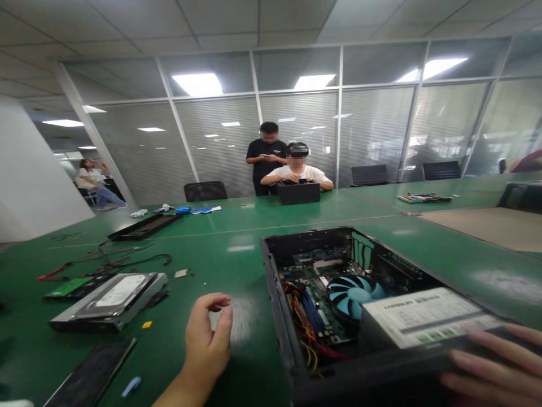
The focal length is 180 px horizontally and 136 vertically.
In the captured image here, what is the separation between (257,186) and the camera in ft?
7.777

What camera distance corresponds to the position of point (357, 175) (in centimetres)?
247.0

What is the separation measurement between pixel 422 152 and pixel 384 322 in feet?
24.150

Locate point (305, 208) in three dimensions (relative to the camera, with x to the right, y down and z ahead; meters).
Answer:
(0.247, 0.045, 1.255)

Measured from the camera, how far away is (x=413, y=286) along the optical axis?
0.954ft

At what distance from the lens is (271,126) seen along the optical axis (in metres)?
1.931

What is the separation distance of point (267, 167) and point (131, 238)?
5.792 ft

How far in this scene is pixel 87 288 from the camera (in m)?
0.501

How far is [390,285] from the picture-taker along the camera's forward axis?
0.331 meters

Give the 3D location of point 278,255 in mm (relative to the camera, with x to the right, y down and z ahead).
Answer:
(22, 203, 507)

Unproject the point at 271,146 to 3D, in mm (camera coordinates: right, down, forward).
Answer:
(11, -886, 2127)

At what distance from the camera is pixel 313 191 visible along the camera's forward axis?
1.303 meters

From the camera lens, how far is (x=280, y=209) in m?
1.254

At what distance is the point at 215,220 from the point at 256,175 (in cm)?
136.4

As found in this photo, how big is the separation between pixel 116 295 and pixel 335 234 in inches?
23.27

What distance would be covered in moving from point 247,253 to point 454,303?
0.562m

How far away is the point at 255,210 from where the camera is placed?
1258mm
